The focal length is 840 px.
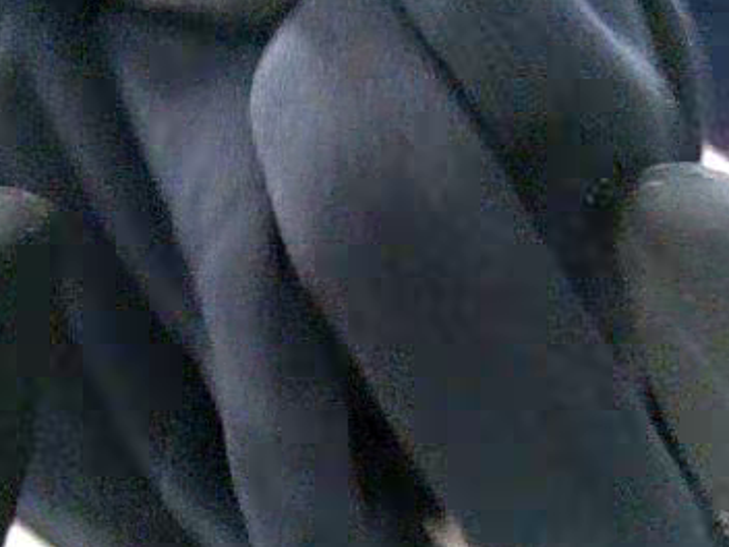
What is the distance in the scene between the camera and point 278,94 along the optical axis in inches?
3.73

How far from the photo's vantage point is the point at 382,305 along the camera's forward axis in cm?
9.6

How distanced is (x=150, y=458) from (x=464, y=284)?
0.222 ft

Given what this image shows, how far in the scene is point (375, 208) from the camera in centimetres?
9.1

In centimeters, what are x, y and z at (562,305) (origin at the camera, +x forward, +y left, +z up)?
(9.6, -2.2, -0.3)

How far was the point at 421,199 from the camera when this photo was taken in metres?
0.092

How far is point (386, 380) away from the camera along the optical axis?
4.01 inches

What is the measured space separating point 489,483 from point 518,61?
51 millimetres

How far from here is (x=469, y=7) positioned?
86mm

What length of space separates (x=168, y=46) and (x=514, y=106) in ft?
0.146

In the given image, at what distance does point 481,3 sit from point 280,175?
29 millimetres

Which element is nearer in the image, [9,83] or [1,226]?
[1,226]

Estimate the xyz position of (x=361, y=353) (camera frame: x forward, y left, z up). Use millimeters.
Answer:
(101, 1, -9)

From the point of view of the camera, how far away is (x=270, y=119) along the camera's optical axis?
0.096 metres

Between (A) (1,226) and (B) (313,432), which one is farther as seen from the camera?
(B) (313,432)

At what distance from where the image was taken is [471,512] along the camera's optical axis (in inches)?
4.31

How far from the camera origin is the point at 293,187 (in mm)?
97

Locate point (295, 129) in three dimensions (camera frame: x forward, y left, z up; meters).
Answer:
(0.093, 0.008, 0.016)

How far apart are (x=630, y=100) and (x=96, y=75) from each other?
68 mm
